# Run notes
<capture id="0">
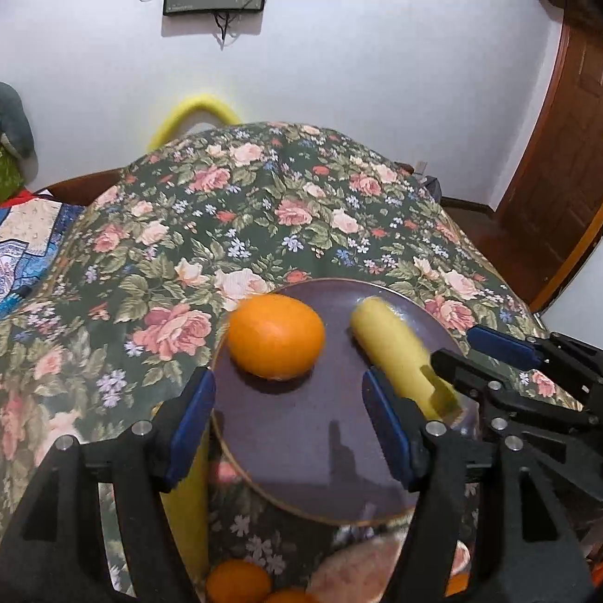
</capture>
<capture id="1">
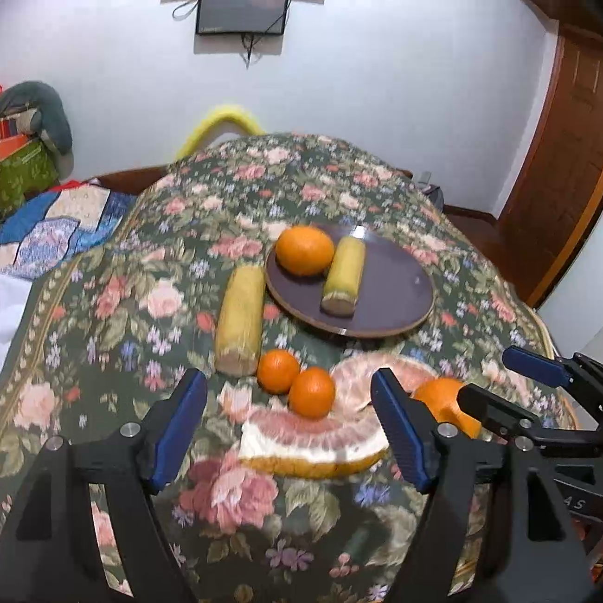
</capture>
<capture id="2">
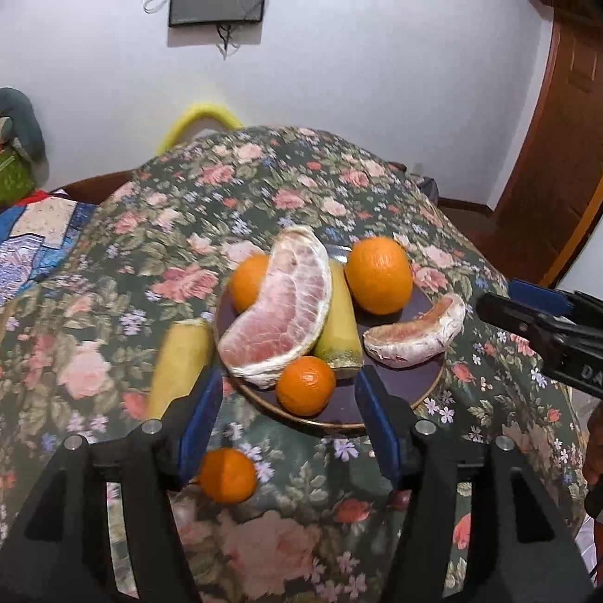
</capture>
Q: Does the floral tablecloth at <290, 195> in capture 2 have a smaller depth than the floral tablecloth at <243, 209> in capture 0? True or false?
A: False
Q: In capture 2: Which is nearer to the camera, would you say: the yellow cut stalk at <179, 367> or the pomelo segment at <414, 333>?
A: The yellow cut stalk
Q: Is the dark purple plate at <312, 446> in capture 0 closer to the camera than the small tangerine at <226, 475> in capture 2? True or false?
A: False
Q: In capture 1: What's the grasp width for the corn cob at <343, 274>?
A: Approx. 1.3 inches
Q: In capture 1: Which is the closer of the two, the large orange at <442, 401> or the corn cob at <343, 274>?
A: The large orange
